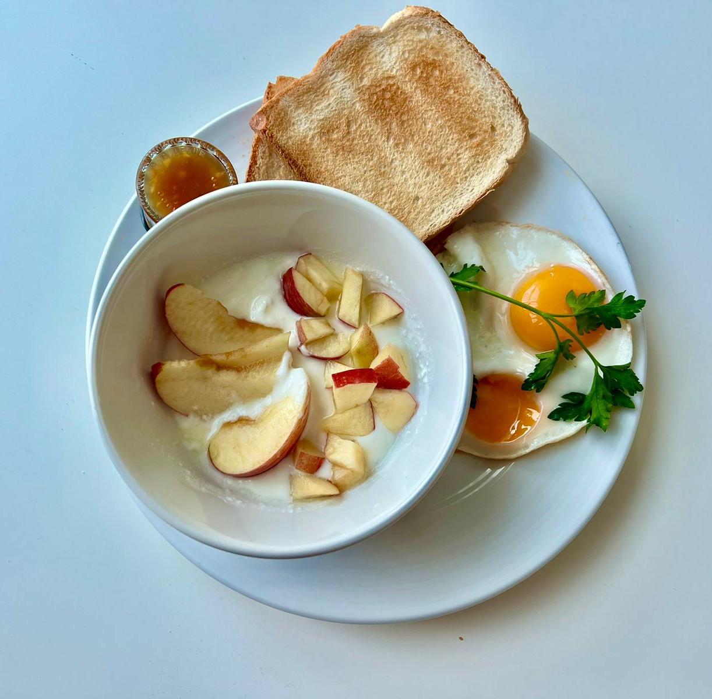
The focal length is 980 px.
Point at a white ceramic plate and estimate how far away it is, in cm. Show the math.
Pixel: (471, 493)
Edge pixels: (381, 621), (548, 151)
Apparent size = √((548 - 381)² + (621 - 151)²) = 499 px
True size ≈ 23.4 cm
Distance = focal length · true size / apparent size = 980 · 23.4 / 499 = 46.0 cm
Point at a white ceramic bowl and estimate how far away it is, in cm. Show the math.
Pixel: (150, 332)
Edge pixels: (101, 307), (460, 426)
Apparent size = √((460 - 101)² + (426 - 307)²) = 378 px
True size ≈ 16.3 cm
Distance = focal length · true size / apparent size = 980 · 16.3 / 378 = 42.3 cm
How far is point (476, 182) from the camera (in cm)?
47.8
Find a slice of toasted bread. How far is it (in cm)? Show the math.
Pixel: (402, 120)
Edge pixels: (263, 105), (528, 133)
Apparent size = √((528 - 263)² + (133 - 105)²) = 266 px
True size ≈ 13.0 cm
Distance = focal length · true size / apparent size = 980 · 13.0 / 266 = 47.9 cm
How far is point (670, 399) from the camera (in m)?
0.499
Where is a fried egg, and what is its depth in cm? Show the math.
Pixel: (525, 334)
Edge pixels: (523, 454), (525, 227)
Apparent size = √((525 - 523)² + (454 - 227)²) = 227 px
True size ≈ 10.9 cm
Distance = focal length · true size / apparent size = 980 · 10.9 / 227 = 47.1 cm
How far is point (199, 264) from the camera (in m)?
0.447
